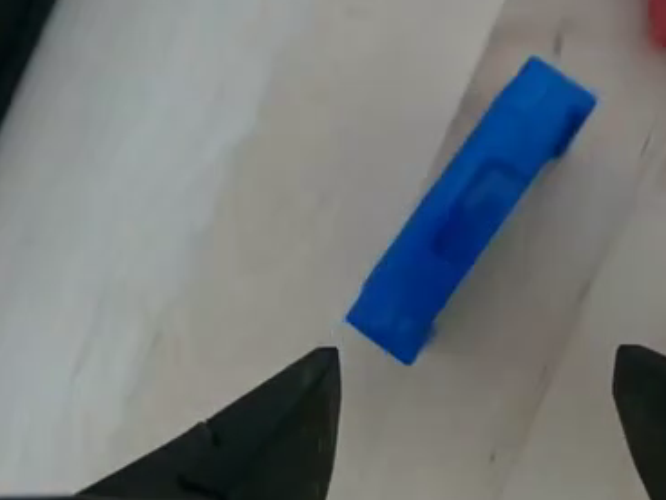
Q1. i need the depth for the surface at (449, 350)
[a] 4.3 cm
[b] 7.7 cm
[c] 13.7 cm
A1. c

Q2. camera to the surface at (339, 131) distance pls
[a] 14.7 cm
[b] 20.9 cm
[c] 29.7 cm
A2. a

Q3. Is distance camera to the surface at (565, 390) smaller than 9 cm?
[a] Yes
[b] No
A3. b

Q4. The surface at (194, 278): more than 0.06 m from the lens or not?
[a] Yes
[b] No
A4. a

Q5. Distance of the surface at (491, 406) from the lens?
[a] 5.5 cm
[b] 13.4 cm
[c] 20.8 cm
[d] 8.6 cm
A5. b

